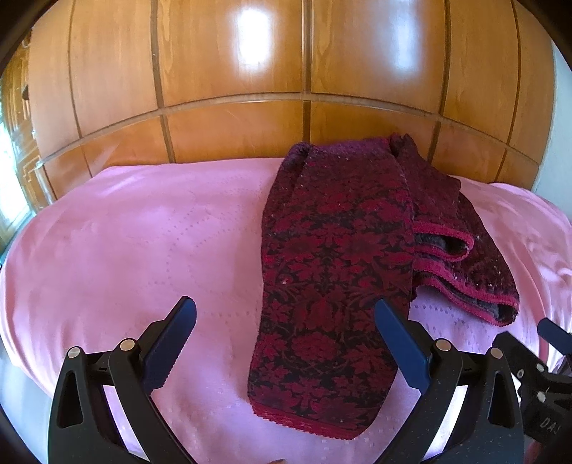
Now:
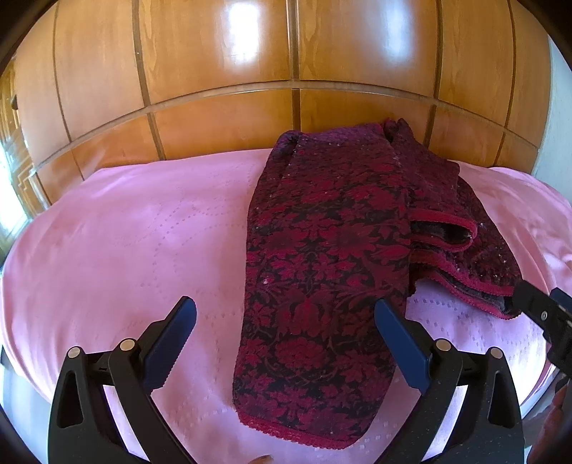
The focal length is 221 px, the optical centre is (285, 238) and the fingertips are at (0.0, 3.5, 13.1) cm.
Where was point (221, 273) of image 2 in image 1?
[235, 275]
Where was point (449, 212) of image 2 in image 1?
[448, 225]
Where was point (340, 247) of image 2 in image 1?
[352, 253]
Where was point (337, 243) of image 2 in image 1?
[350, 249]
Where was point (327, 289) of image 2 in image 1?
[340, 289]
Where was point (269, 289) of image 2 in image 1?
[287, 289]
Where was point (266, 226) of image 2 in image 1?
[284, 232]
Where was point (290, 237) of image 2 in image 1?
[307, 243]
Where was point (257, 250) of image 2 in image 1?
[276, 254]
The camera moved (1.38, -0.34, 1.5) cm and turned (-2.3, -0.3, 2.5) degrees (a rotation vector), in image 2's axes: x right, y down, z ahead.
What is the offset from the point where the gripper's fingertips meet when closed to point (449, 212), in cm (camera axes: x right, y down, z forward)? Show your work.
Same point in image 1: (448, 225)
Lens distortion: too large to triangulate
Estimated depth ≈ 13.7 cm
Right of the camera ≈ 12.9 cm
Down from the camera ≈ -2.0 cm
Offset = (right, down, depth) - fingertips = (12.9, -2.0, 13.7) - (0.0, 3.5, 13.1) = (12.9, -5.5, 0.6) cm
Would closing now pinch that exact spot? no
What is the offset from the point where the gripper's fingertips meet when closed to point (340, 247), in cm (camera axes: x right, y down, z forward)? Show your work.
Same point in image 1: (352, 253)
Lens distortion: small
With the camera's turn undone = (352, 253) rotated by (2.3, 0.3, -2.5) degrees = (354, 241)
Parallax in x = 354 - 340 = 14 px
Pixels from centre = 354 - 285 = 69 px
Depth = (focal length × move right - pixels from centre × move ahead) / parallax = (221 × 1.38 - 69 × 1.5) / 14 = (304.98 - 103.5) / 14 = 201.48 / 14 = 14.4 cm
Right of the camera = (x - centre x) × depth / focal length = (340 - 285) × 14.4 / 221 = 3.6 cm
Down from the camera = (y - centre y) × depth / focal length = (247 - 238) × 14.4 / 221 = 0.6 cm
Offset = (right, down, depth) - fingertips = (3.6, 0.6, 14.4) - (0.0, 3.5, 13.1) = (3.6, -2.9, 1.3) cm
Would closing now pinch that exact spot? no
